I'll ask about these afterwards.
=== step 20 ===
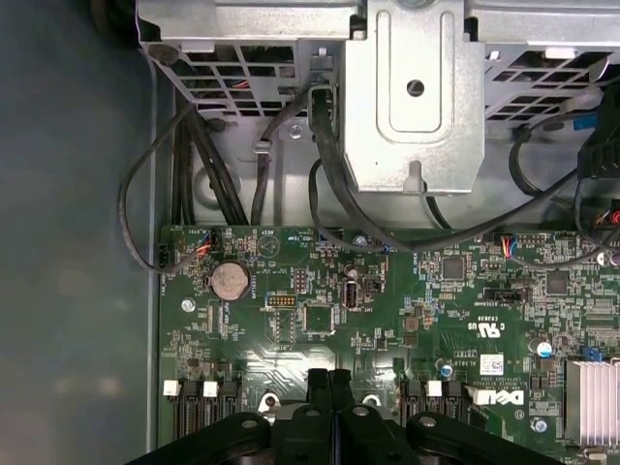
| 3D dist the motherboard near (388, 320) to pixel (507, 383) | 74 millimetres |
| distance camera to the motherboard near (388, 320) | 212 millimetres |
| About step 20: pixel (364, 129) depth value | 131 millimetres |
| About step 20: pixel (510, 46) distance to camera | 136 millimetres |
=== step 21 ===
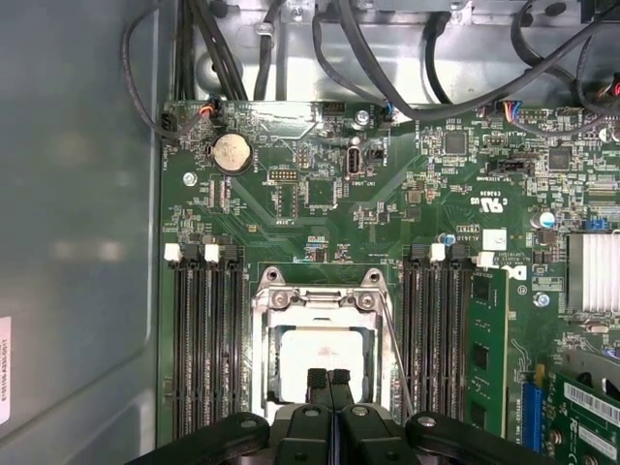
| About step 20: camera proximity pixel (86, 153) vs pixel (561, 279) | pixel (86, 153) |
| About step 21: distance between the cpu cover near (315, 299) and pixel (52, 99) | 142 millimetres |
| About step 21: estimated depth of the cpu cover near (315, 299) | 205 millimetres |
